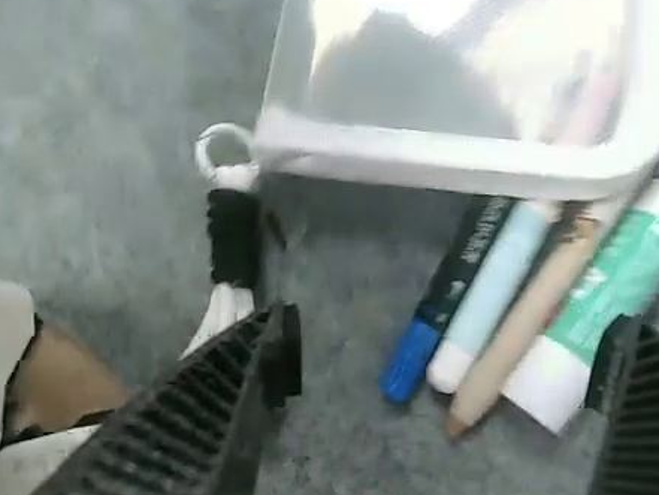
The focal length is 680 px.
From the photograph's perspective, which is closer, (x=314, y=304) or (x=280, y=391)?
(x=280, y=391)

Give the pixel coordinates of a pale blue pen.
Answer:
[496, 293]

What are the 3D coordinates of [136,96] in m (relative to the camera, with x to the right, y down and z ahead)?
(-0.070, -0.055, 0.248)

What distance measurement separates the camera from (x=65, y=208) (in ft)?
0.81

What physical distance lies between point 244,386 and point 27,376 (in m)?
0.16

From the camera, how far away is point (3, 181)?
0.25 metres

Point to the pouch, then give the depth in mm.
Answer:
(474,32), 223 mm

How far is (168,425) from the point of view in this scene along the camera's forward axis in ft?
0.33

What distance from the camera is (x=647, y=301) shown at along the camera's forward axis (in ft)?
0.63

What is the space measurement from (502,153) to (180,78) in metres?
0.12

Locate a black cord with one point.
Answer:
[232, 234]

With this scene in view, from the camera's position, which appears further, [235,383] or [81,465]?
[235,383]

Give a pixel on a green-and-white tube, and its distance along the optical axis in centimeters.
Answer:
(653, 226), 19.2 centimeters

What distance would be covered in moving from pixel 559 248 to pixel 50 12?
0.21 metres

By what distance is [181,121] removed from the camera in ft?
0.80

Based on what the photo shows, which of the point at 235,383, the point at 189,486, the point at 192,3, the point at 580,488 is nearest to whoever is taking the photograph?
the point at 189,486

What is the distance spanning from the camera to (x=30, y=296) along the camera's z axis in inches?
9.34

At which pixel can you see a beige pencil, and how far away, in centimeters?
[517,338], 19.9 centimeters

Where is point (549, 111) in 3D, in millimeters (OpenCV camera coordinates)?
(69, -43, 211)

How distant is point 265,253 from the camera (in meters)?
0.23

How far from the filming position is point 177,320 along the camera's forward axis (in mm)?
229

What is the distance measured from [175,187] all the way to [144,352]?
5.7 centimetres
